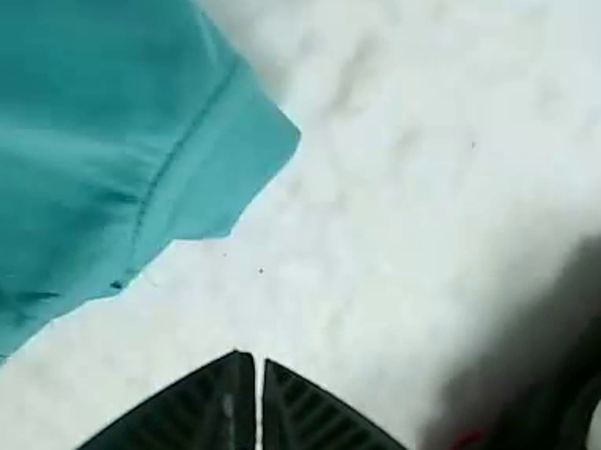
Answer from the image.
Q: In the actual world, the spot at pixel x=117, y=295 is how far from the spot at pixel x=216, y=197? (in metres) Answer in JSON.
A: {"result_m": 0.054}
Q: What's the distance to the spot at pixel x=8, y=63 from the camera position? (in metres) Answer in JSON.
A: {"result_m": 0.163}
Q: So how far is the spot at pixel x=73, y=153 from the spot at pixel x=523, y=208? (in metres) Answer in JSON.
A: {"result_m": 0.123}
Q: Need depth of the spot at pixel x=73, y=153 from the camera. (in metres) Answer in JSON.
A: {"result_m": 0.168}
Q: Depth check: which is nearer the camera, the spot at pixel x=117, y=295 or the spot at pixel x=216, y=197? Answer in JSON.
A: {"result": "spot at pixel x=216, y=197"}
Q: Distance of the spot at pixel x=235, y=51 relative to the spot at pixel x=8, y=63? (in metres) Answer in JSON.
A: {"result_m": 0.051}
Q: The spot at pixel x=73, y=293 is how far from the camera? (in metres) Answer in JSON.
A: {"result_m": 0.182}
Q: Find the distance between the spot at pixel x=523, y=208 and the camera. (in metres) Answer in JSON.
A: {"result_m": 0.204}
